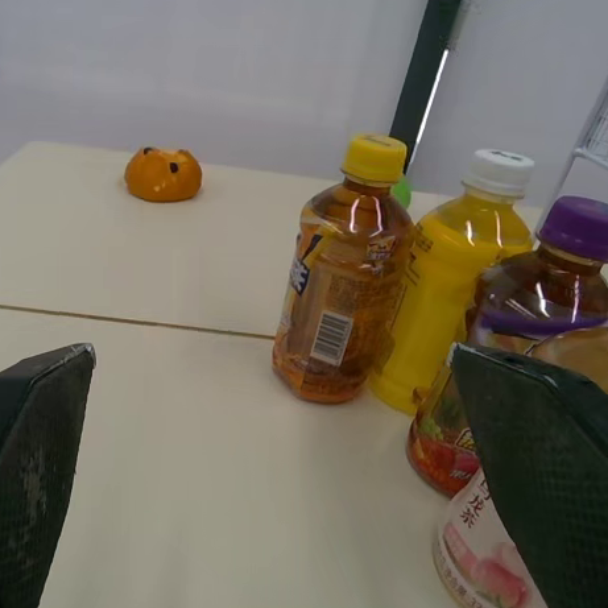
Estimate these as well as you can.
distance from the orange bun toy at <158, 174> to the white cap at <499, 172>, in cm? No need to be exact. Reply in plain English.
The orange bun toy at <158, 174> and the white cap at <499, 172> are 37 cm apart.

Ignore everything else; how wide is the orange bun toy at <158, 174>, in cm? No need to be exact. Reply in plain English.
Measured across, the orange bun toy at <158, 174> comes to 6 cm.

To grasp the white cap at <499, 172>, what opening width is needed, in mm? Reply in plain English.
A grasp on the white cap at <499, 172> requires a jaw opening of about 28 mm.

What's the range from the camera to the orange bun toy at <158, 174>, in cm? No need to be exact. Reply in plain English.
Measured from the camera, the orange bun toy at <158, 174> is 55 cm away.

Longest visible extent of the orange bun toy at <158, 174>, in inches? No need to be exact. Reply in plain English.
Lengthwise, the orange bun toy at <158, 174> comes in at around 3 in.

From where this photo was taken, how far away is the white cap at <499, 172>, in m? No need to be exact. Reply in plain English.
The white cap at <499, 172> lies at roughly 0.25 m from the camera.

